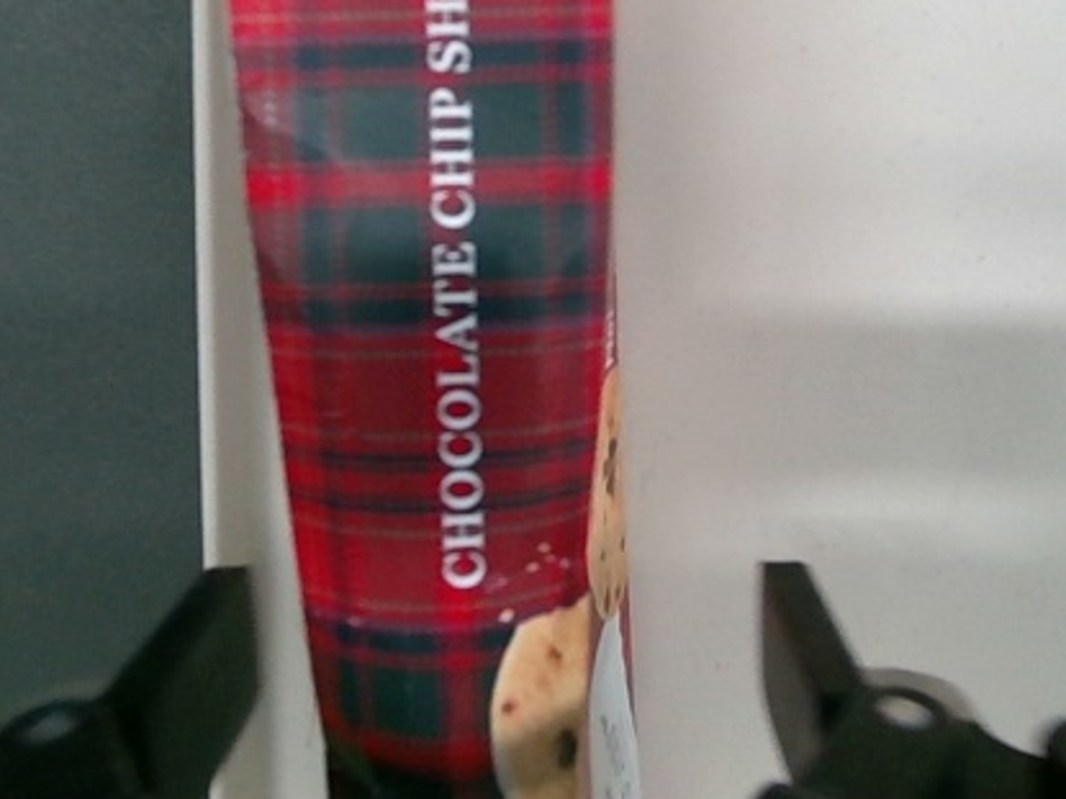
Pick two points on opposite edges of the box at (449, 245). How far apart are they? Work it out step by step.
True span ~ 3.6 cm
Endpoints: (256, 249), (610, 242)
Span in pixels = sqrt((610 - 256)**2 + (249 - 242)**2) = 354 px
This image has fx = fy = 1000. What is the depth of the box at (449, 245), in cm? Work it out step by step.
Distance = focal length * true span / span in pixels = 1000 * 3.6 / 354 = 10.2 cm
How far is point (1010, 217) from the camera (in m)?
0.194
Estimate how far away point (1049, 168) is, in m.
0.193
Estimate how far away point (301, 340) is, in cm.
9.9
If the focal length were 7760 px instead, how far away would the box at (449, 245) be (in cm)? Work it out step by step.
Distance = focal length * true span / span in pixels = 7760 * 3.6 / 354 = 78.9 cm
